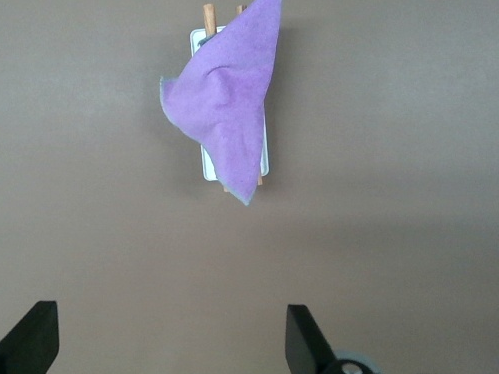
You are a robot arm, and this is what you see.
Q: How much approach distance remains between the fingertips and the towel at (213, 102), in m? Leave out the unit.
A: 0.35
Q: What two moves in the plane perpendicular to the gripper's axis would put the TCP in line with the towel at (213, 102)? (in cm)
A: right 3; up 13
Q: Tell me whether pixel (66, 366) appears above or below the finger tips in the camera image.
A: below
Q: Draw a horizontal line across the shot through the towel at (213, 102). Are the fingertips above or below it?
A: below
